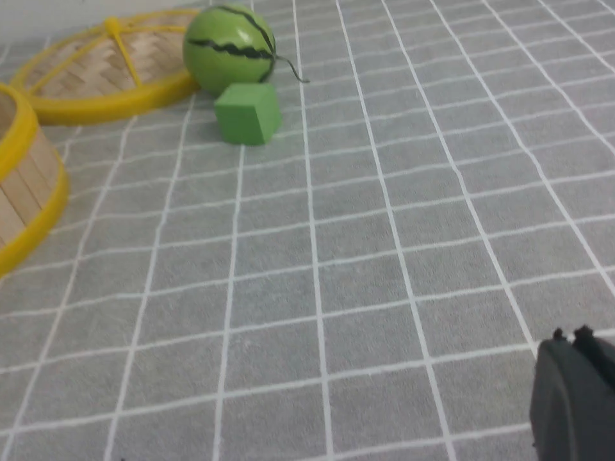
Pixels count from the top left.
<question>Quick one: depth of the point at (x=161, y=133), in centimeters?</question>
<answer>48.5 cm</answer>
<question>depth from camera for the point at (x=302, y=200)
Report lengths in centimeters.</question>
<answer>38.2 cm</answer>
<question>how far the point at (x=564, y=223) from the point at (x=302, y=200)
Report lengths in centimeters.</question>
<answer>16.1 cm</answer>
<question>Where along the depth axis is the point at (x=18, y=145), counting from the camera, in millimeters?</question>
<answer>377 mm</answer>
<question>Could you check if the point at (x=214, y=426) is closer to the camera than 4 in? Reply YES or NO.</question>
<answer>NO</answer>
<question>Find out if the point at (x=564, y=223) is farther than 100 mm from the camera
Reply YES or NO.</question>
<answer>YES</answer>
